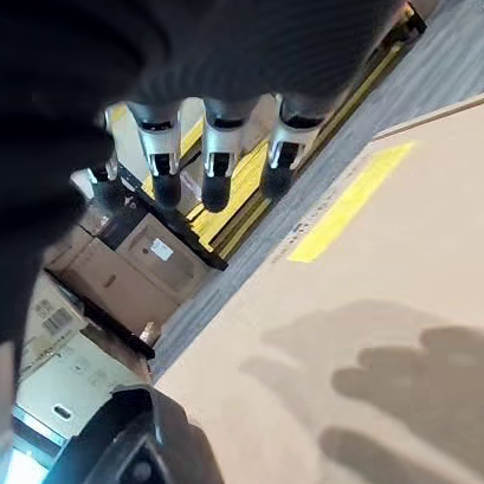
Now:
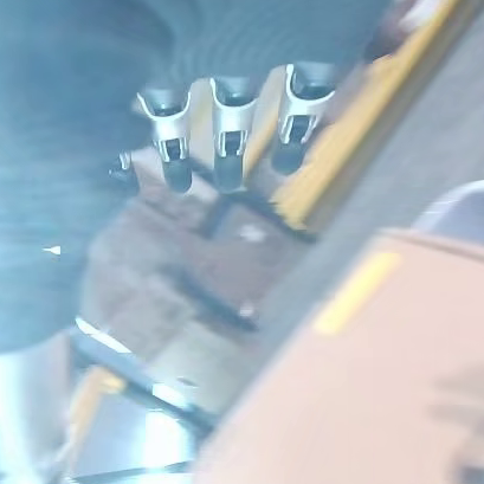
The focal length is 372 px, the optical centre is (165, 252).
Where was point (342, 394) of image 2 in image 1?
out of view
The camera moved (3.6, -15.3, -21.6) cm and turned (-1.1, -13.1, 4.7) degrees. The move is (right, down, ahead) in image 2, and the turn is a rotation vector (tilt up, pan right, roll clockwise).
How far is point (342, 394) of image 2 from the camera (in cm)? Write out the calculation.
Same point in image 1: out of view, so can't triangulate
Estimated depth ~ 33.8 cm
